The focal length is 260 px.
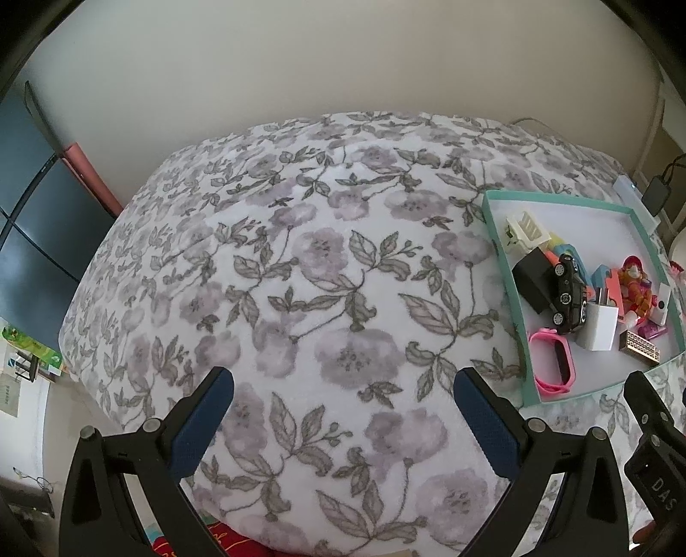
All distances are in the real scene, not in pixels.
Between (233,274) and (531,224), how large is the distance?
350 millimetres

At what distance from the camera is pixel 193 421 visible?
0.229 ft

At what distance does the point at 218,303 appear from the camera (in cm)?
29.3

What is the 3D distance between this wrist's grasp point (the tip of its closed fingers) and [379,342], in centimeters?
10.8

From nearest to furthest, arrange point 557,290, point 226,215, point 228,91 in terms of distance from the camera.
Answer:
point 557,290 → point 226,215 → point 228,91

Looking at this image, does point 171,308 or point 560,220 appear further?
point 171,308

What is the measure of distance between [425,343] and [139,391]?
14.03 inches

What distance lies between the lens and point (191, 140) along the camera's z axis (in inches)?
25.04

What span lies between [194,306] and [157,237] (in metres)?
0.234

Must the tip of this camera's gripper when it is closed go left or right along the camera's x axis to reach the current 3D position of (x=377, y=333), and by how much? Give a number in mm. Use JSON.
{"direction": "right", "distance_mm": 33}

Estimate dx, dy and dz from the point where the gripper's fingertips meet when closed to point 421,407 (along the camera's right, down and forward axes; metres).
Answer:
(0.066, 0.058, 0.067)

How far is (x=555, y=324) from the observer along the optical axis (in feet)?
0.578

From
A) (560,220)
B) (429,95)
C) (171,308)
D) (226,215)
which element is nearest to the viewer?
(560,220)

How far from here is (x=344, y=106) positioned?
47.5 cm

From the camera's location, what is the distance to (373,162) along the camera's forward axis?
0.355m

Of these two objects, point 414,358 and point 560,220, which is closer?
point 414,358

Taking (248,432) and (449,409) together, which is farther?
(248,432)

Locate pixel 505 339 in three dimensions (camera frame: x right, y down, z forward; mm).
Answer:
(150, 41, 205)

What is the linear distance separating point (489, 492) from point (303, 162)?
0.494 meters

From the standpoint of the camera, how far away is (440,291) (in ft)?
0.796

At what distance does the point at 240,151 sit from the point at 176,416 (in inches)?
22.49

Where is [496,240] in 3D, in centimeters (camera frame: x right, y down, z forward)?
(15.8, -5.5, 23.3)

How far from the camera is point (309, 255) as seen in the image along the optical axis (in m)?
0.296

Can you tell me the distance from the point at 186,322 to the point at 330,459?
0.235 meters

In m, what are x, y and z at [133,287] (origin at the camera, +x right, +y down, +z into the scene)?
(-0.363, -0.012, 0.356)

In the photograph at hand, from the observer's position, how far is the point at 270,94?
1.572 ft

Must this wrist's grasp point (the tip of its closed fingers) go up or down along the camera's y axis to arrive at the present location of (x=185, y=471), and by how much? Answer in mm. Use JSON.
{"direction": "down", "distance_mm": 21}
